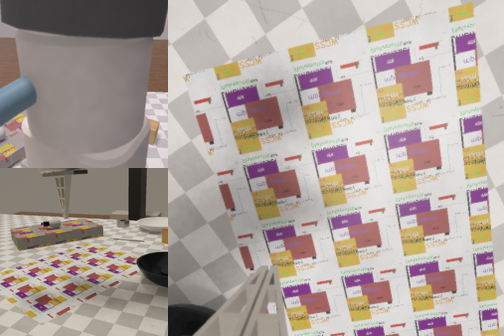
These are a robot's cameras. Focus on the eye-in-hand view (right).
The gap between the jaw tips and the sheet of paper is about 0.126 meters.
